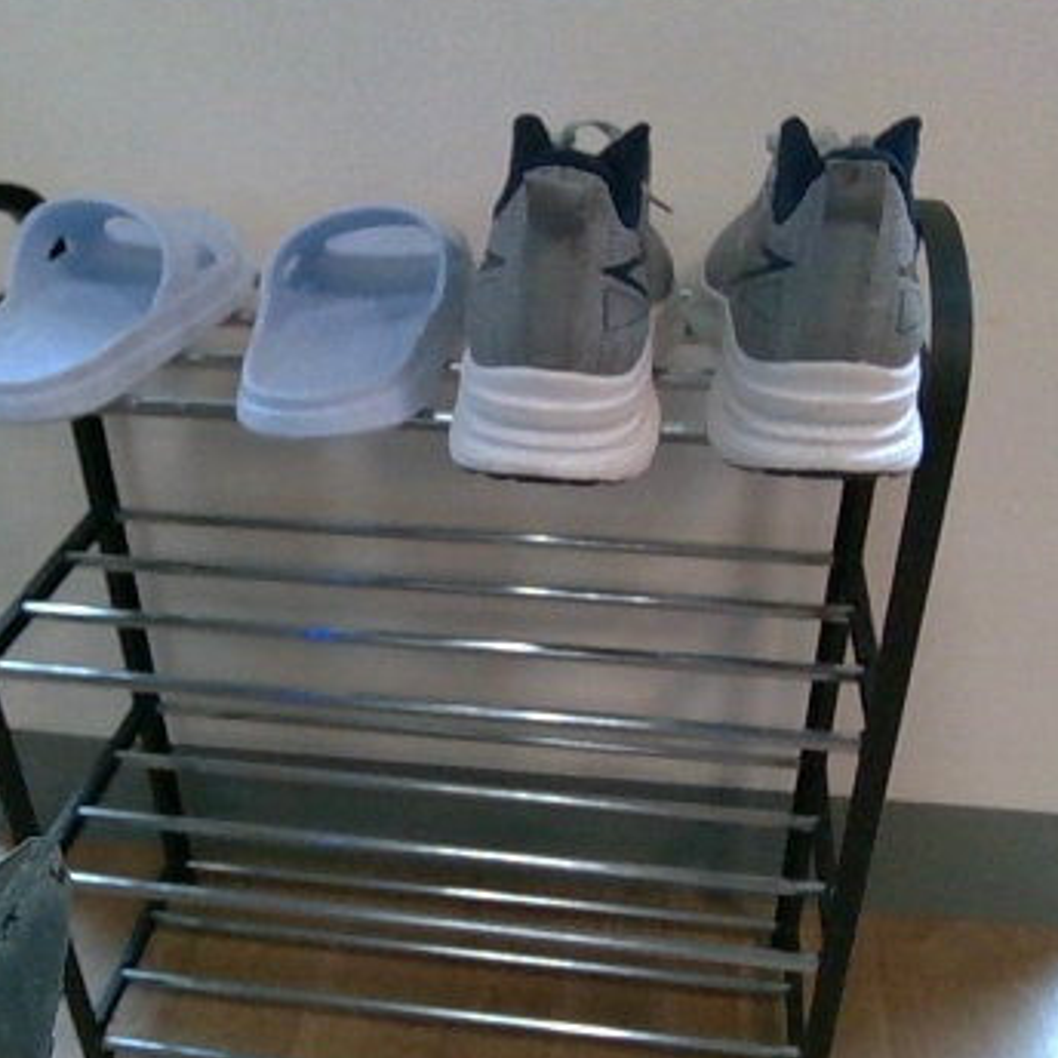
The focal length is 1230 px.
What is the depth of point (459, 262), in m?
0.540
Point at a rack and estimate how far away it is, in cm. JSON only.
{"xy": [447, 924], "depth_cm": 94.0}
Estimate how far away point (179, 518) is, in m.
0.814
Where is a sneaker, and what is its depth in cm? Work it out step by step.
Pixel: (555, 395)
Edges: (550, 477), (579, 152)
Apparent size = √((579 - 550)² + (477 - 152)²) = 326 px
Real size ≈ 12.8 cm
Distance from the camera = focal length · real size / apparent size = 1230 · 12.8 / 326 = 48.3 cm
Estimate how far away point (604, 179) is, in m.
0.474
